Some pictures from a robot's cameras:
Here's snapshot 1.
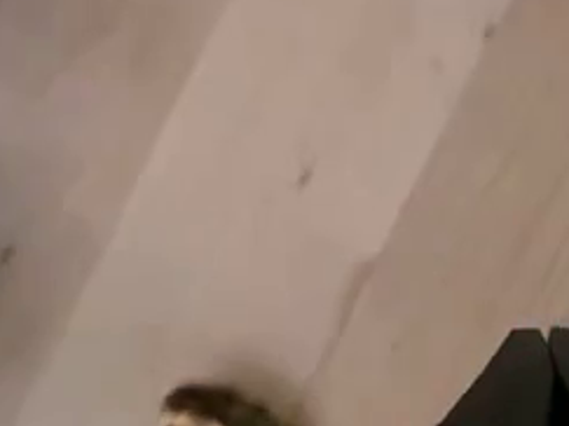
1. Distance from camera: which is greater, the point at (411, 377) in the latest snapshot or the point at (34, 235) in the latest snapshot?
The point at (34, 235) in the latest snapshot
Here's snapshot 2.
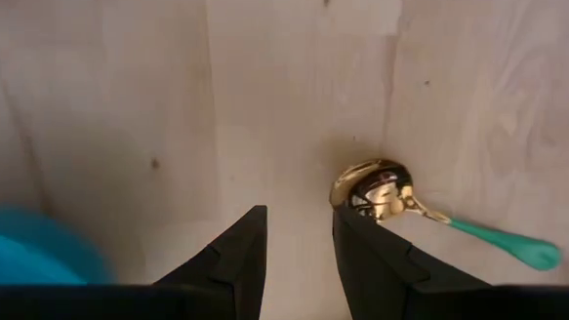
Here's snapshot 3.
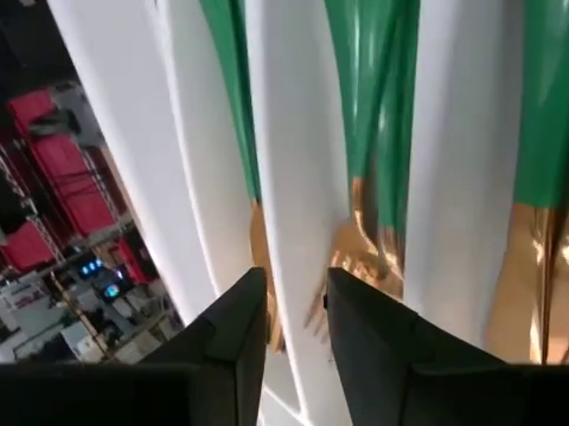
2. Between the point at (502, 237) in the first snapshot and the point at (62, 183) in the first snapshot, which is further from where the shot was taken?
The point at (62, 183) in the first snapshot
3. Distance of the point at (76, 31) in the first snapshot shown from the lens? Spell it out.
Thirty-one centimetres
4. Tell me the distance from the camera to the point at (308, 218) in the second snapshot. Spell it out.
Nineteen centimetres
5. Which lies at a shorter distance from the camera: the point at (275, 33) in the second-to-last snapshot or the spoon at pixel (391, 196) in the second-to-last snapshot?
The point at (275, 33) in the second-to-last snapshot
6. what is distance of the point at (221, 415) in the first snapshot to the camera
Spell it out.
Twenty-six centimetres
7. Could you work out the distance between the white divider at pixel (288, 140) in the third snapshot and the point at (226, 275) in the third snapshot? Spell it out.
Ten centimetres
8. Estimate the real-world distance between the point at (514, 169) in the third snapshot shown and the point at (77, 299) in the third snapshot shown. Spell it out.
Five hundred seventy centimetres
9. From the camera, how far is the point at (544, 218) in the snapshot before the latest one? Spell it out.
Twenty-three centimetres
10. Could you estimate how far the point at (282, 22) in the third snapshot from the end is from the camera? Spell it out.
Twenty-nine centimetres
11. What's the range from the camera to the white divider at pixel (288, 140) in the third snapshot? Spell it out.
Fifteen centimetres
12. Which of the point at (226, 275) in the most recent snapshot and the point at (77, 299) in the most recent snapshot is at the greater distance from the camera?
The point at (77, 299) in the most recent snapshot
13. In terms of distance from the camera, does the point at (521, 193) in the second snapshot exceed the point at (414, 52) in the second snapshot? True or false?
True
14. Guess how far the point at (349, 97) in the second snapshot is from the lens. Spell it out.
Seventeen centimetres
